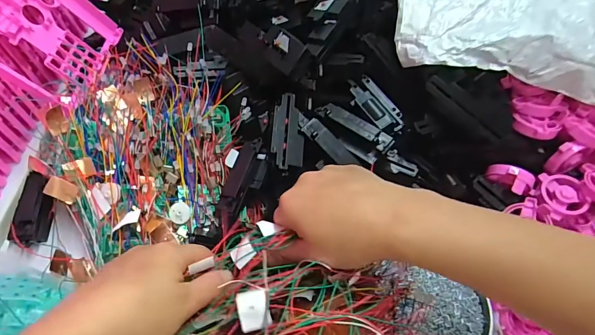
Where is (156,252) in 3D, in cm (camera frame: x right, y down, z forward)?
(-10.1, 6.0, 24.7)

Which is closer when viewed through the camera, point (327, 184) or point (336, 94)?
point (327, 184)

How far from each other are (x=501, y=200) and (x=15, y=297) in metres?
0.514

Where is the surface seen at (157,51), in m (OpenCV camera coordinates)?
(-0.167, -0.135, 0.428)

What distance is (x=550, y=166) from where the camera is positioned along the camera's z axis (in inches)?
17.41

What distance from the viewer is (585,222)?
1.398 feet

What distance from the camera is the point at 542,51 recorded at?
0.402m

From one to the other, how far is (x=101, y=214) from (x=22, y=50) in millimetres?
250

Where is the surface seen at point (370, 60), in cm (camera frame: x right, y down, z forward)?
(8.5, -12.9, 46.7)

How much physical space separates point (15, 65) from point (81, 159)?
6.67 inches

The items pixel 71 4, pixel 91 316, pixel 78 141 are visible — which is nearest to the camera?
pixel 91 316

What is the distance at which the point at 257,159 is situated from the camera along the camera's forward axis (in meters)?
0.423

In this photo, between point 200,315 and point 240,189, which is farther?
point 240,189

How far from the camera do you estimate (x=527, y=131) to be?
423 millimetres

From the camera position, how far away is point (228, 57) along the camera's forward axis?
44.6 cm

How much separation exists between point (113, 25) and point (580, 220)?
0.627 meters

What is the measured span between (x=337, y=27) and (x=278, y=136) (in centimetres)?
14.8

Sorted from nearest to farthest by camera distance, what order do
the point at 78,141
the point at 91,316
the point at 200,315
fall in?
1. the point at 91,316
2. the point at 200,315
3. the point at 78,141

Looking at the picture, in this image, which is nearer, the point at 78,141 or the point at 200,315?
the point at 200,315

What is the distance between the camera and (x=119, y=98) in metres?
0.403

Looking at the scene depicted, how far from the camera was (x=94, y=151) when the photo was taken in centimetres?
38.2

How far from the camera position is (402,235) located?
9.00 inches

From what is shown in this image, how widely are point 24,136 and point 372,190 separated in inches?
17.49
